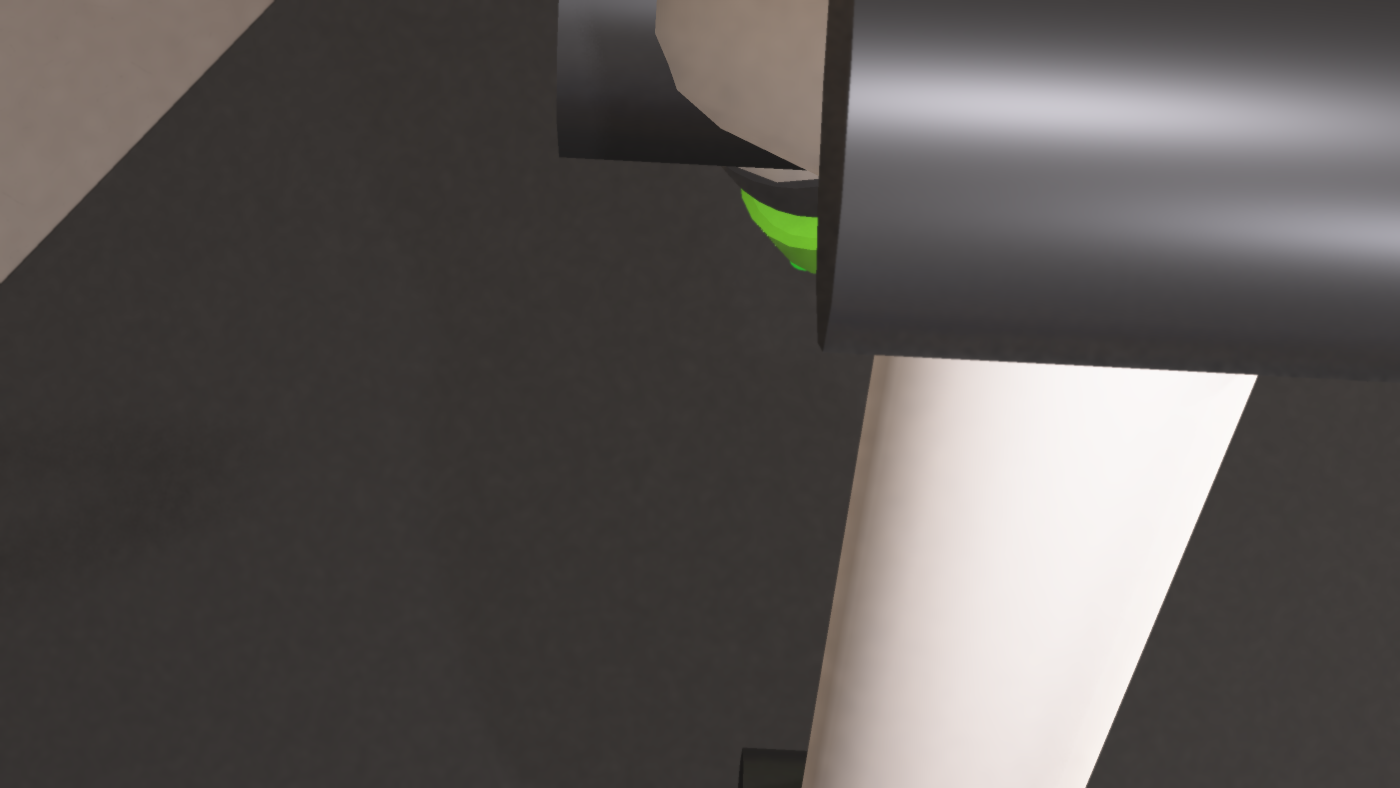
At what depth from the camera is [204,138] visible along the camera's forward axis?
3.858 ft

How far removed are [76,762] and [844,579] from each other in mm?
508

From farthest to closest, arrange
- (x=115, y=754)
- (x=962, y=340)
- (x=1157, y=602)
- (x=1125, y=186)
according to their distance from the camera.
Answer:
(x=115, y=754) → (x=1157, y=602) → (x=962, y=340) → (x=1125, y=186)

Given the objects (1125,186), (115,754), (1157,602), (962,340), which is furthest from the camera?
(115,754)

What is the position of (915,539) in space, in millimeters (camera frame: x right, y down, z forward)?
(43, 29, 523)

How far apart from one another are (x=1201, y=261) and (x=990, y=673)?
0.567 ft

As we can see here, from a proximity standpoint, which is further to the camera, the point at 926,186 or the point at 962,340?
the point at 962,340

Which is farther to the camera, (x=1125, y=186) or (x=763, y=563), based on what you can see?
(x=763, y=563)

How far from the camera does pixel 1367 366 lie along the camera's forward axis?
0.422 meters

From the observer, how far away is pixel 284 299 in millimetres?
1129

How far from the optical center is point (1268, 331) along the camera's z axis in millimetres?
410

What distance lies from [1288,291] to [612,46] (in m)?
0.287

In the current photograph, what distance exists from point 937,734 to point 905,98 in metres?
0.231

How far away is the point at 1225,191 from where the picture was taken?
1.289 feet

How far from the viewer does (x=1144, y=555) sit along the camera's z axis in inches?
20.20

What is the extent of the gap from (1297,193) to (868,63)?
67 mm

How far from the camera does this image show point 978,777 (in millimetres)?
602

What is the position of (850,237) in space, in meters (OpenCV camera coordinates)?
(0.023, -0.024, 0.399)

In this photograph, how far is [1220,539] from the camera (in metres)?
1.078

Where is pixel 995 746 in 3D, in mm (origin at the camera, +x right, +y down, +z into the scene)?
(66, 78, 586)

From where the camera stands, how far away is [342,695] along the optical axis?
1.026 m

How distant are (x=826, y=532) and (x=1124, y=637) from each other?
20.58 inches
